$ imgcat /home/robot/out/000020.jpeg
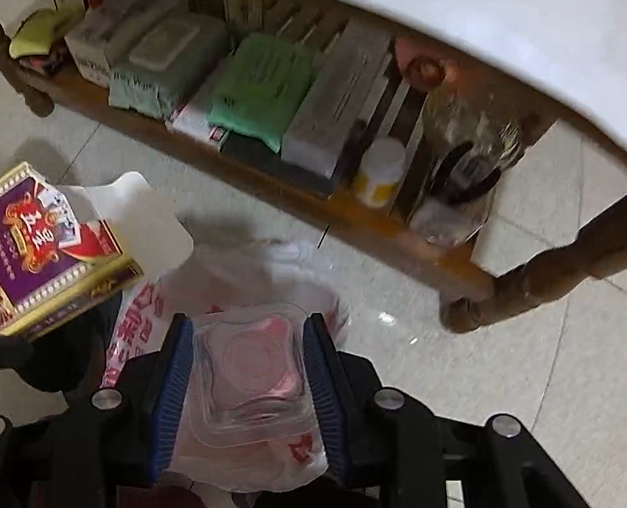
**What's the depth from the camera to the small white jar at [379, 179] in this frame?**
16.5 inches

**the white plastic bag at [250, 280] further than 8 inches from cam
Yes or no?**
yes

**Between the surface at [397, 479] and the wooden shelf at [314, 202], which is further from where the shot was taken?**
the wooden shelf at [314, 202]

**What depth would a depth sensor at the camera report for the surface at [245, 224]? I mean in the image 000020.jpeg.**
25.4 inches

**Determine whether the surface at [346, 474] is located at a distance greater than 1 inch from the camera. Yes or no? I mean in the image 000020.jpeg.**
yes

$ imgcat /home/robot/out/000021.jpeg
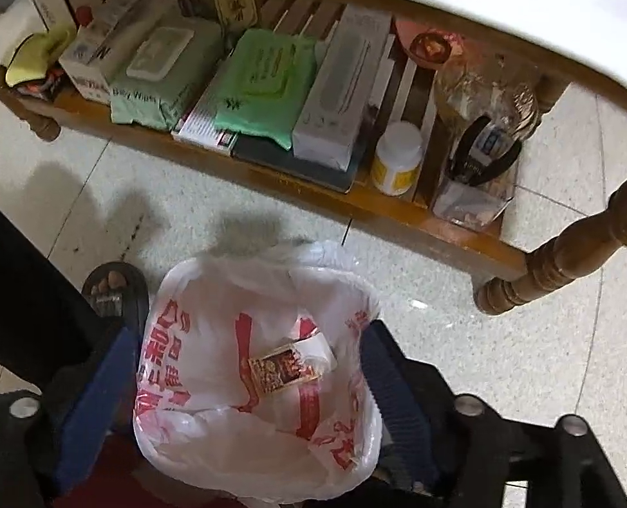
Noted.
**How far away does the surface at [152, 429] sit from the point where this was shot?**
13.4 inches

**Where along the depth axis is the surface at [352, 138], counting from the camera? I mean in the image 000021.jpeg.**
15.9 inches

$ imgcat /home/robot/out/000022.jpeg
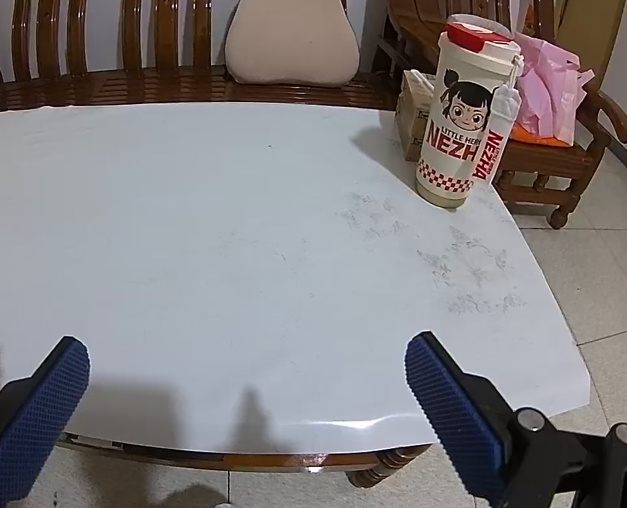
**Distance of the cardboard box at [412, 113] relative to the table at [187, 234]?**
11.9 inches

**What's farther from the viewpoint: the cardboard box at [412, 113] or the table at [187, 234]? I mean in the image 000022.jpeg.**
the cardboard box

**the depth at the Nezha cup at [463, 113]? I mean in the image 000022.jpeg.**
13.4 inches

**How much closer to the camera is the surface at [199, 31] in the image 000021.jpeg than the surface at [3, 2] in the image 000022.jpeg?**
18.8 inches

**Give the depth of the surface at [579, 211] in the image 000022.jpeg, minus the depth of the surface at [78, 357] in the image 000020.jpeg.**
41.3 inches

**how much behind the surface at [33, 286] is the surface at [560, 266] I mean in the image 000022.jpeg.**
36.5 inches

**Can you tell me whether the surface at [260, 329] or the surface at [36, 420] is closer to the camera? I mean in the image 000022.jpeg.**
the surface at [36, 420]

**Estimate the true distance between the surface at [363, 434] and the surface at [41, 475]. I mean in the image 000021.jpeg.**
12.9 inches

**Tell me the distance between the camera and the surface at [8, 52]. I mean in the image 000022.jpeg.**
41.6 inches

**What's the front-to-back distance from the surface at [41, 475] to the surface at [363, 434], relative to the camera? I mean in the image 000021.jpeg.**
11.3 inches

